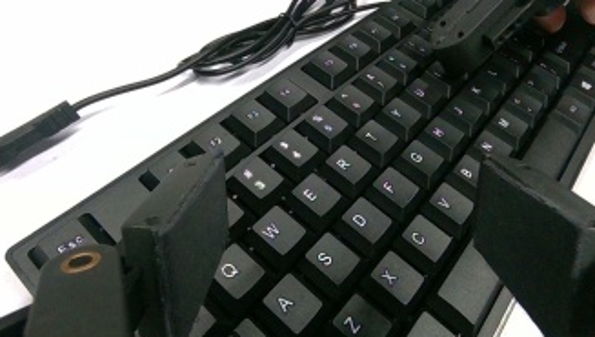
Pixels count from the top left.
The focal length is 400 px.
Which one is less deep in the scene, the loose USB plug at <13, 144> or the point at <335, 306>? -> the point at <335, 306>
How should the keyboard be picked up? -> Grip its outer edges, not the keys.
How far is the point at <375, 323> located from the loose USB plug at <13, 144>? -> 148 mm
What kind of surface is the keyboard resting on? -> It is resting on a plain white surface.
Would you say the point at <170, 186> or the point at <146, 19> is farther from the camera? -> the point at <146, 19>
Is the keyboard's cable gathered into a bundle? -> Yes, part of the cable is looped and gathered into a bundle.
What depth would a depth sensor at the camera report for the point at <399, 11>? -> 217 mm
